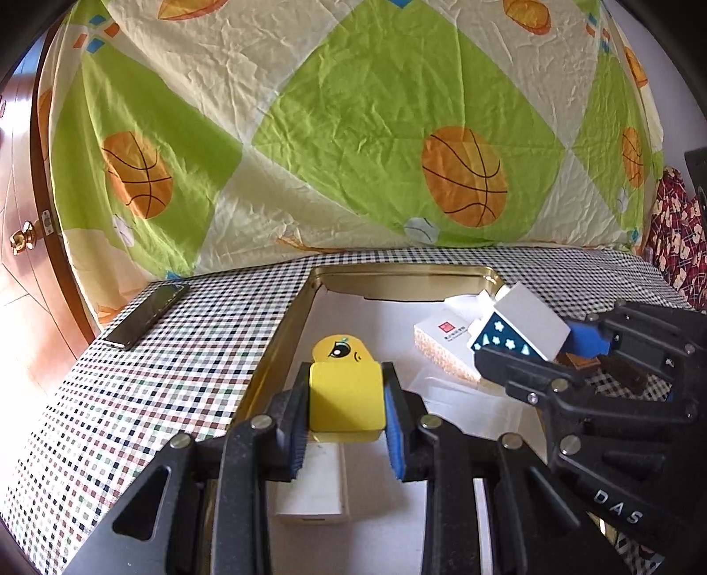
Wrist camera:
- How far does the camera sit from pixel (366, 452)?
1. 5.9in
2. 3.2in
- 1. 5.9in
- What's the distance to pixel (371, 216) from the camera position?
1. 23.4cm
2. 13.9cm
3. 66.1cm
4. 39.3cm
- 4. 39.3cm
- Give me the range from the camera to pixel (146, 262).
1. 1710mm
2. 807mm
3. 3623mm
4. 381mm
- 4. 381mm
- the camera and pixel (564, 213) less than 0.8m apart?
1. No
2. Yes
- 2. Yes
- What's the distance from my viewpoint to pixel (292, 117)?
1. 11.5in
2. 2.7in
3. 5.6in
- 1. 11.5in
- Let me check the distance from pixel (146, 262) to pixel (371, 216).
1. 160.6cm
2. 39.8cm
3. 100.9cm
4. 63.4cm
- 2. 39.8cm
